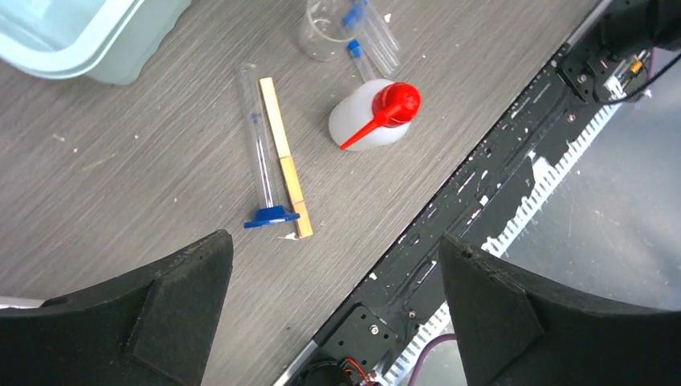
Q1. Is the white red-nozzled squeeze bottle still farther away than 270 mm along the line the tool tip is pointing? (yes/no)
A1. No.

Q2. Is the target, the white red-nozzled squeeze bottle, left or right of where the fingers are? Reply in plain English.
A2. The lateral correction needed for the white red-nozzled squeeze bottle is to the right.

